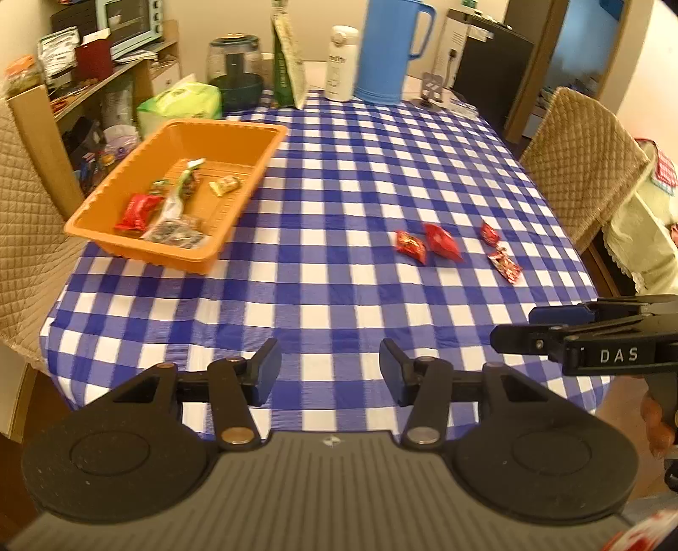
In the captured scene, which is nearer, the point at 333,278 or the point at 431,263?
the point at 333,278

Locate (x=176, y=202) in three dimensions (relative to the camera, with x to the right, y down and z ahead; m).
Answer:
(-0.199, -0.084, 0.368)

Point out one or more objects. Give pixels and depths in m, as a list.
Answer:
- cluttered shelf (106, 64): 0.652 m
- blue jug (390, 47): 0.590 m
- orange tray (250, 178): 0.342 m
- white bottle (341, 64): 0.598 m
- blender (235, 72): 0.528 m
- green bag (288, 64): 0.544 m

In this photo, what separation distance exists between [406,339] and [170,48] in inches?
61.41

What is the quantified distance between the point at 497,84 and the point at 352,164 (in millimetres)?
960

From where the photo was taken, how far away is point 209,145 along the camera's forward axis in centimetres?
45.0

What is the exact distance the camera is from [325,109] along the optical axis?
2.072 ft

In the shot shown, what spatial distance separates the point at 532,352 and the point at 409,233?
26.5 cm

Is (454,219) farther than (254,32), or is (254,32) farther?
(254,32)

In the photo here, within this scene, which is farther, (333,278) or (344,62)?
(344,62)

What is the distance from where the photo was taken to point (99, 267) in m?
0.318

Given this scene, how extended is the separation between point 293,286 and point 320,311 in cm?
4.2

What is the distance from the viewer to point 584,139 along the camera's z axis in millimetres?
711

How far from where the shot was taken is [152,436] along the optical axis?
5.4 cm

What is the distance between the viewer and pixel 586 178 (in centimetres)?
72.6

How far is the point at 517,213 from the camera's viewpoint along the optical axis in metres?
0.479

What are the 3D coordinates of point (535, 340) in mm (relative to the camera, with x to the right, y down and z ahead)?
(124, 44, 159)

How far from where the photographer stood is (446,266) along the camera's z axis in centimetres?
37.9
